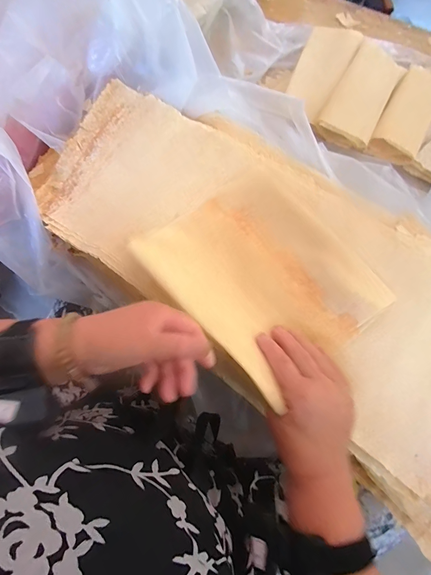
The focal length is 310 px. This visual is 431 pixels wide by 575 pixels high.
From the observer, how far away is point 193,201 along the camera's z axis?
1.491ft

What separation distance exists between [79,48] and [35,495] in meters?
0.620

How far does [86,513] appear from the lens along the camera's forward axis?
0.692 feet

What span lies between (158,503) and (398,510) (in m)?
0.385

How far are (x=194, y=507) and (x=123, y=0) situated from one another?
2.204 feet

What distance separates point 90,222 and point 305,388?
377 millimetres

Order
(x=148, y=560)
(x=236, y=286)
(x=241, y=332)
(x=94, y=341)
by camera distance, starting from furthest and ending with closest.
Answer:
(x=236, y=286) → (x=241, y=332) → (x=94, y=341) → (x=148, y=560)

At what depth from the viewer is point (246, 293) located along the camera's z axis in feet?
1.314

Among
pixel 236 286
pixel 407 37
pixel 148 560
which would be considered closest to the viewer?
pixel 148 560

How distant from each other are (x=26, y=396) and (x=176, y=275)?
19.8cm

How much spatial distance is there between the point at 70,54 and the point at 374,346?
63.9 cm

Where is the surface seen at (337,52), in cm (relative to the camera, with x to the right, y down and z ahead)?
(26.0, -50.0, 66.6)

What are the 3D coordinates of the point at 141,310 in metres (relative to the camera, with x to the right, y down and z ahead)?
(-0.073, 0.022, 0.307)

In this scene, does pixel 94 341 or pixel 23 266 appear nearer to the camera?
pixel 94 341

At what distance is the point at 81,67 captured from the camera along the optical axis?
53.2 centimetres

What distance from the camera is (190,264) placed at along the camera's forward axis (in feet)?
1.319

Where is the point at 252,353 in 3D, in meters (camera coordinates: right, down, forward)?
(0.041, 0.072, 0.341)

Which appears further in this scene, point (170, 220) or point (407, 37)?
point (407, 37)

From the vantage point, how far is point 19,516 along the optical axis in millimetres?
187

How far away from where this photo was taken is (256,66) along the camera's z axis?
0.706m

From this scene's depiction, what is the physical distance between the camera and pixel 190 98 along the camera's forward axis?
527 mm

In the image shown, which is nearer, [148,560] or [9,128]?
[148,560]

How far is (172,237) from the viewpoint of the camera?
0.422 m
